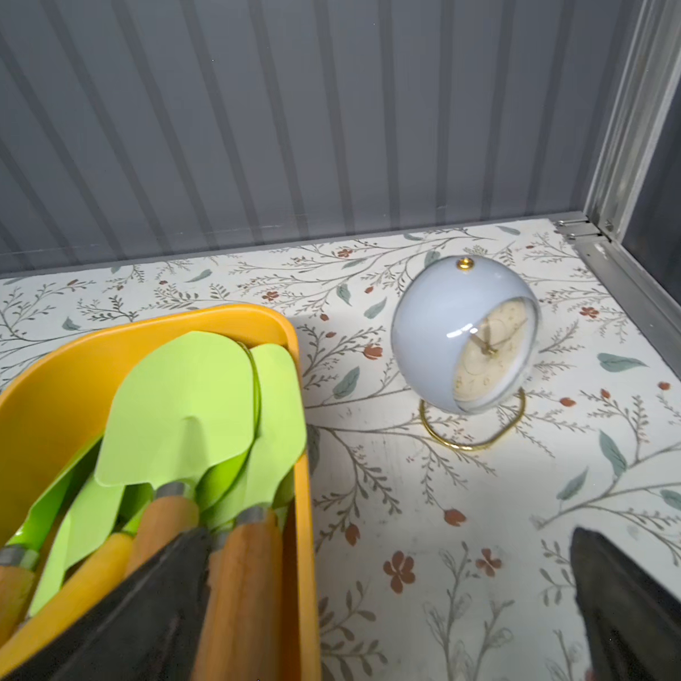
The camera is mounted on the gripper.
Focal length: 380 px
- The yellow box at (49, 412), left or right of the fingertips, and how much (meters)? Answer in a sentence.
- The left/right displacement of the yellow box at (49, 412) relative to the tool tip is 0.205m to the left.
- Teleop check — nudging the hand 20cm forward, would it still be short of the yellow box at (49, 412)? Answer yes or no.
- No.
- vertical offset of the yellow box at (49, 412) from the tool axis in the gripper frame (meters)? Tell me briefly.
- Move 0.052m down.
